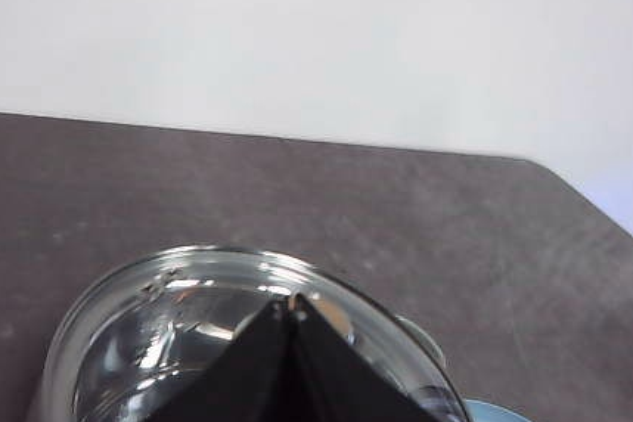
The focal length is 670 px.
Using the gripper's own axes, the move from the fingertips to the lid seen at (176, 335) is 2.6 in to the left, 6.1 in down and 9.0 in forward.
